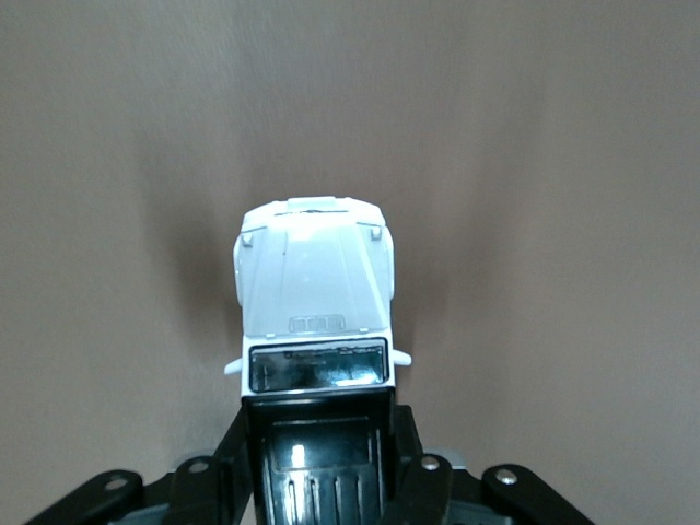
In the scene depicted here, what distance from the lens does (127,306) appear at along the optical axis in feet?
0.509

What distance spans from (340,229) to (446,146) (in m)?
0.061

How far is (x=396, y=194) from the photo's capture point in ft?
0.522

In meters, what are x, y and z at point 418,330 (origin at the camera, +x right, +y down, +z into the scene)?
(0.026, 0.026, 0.172)

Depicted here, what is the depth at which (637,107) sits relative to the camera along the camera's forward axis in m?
0.164

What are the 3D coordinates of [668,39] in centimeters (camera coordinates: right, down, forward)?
(11.9, -8.6, 16.0)

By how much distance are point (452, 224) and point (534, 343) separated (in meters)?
0.065

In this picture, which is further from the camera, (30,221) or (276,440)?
(30,221)

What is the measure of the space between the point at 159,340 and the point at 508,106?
0.158 metres

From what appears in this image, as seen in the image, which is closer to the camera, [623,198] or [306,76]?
[306,76]

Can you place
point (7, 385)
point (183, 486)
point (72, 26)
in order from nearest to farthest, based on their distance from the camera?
point (183, 486)
point (72, 26)
point (7, 385)

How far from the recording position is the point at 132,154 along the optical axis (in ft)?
0.473

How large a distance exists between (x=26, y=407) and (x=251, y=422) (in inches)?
3.97

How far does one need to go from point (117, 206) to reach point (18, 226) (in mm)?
34

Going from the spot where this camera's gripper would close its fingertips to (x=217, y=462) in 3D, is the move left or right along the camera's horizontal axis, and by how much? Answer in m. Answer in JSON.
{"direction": "left", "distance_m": 0.028}

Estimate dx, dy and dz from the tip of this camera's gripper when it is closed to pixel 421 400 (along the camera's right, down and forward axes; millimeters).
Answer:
(39, -6, 15)

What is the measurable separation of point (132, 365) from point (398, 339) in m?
0.103

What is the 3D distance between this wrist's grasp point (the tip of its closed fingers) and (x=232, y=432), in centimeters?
4.0

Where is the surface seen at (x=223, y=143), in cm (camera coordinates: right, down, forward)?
(-4.5, -4.3, 14.7)

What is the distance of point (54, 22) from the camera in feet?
0.437

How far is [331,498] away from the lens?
0.126 m

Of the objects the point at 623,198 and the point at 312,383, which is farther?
the point at 623,198

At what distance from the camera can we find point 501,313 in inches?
6.91

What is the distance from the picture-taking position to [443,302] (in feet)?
0.561

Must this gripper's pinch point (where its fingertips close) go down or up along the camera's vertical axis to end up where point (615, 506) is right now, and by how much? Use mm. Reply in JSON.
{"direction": "down", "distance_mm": 56}

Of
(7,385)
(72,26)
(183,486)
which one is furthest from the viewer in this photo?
(7,385)

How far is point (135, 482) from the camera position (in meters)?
0.108
